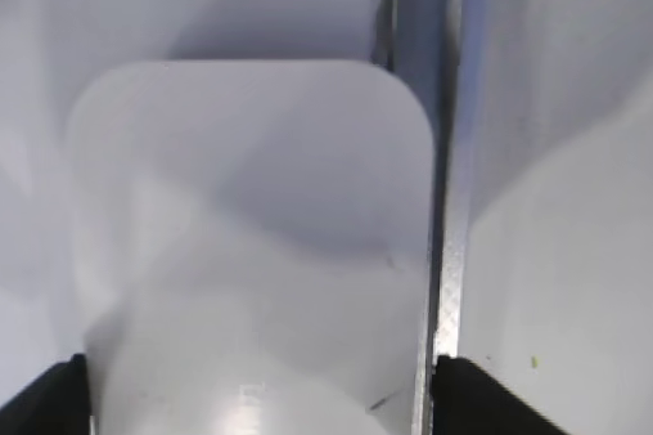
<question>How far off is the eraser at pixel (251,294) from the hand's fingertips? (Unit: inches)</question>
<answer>Estimated at 0.9 inches.</answer>
